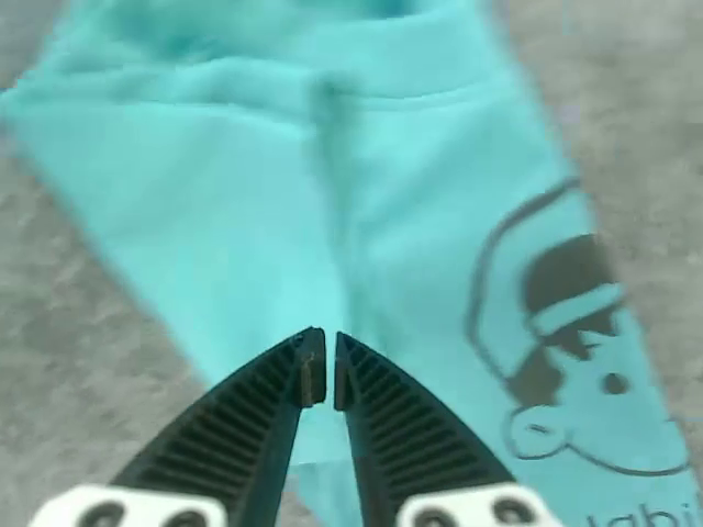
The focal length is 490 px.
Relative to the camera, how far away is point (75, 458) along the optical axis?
0.199m

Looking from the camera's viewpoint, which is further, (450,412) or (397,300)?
(397,300)

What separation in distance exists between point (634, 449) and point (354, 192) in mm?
152

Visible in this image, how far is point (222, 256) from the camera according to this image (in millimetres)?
160

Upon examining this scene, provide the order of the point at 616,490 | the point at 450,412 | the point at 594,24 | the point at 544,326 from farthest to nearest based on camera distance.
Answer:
the point at 616,490
the point at 544,326
the point at 594,24
the point at 450,412

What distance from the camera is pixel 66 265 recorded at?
6.50 inches

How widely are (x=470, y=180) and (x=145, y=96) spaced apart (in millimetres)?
101

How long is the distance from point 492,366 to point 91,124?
0.155 metres

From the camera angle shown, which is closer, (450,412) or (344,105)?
(450,412)

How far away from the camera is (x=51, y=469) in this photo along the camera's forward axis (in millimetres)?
201

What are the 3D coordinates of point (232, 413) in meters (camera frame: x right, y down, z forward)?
(-0.025, 0.029, 0.097)

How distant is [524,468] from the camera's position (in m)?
0.196

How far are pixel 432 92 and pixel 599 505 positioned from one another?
0.177m

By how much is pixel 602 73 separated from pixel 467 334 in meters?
0.092

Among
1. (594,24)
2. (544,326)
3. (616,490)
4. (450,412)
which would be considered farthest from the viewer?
(616,490)

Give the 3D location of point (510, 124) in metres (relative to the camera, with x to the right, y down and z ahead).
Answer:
(0.045, -0.043, 0.151)

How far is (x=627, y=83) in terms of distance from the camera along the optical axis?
0.487ft

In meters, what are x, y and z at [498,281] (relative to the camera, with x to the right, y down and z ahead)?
(0.047, 0.006, 0.170)

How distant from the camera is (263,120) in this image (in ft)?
0.469

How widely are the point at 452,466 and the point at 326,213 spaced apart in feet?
0.287

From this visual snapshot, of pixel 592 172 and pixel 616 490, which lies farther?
pixel 616 490

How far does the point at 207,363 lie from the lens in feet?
0.596

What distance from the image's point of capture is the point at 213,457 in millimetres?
86
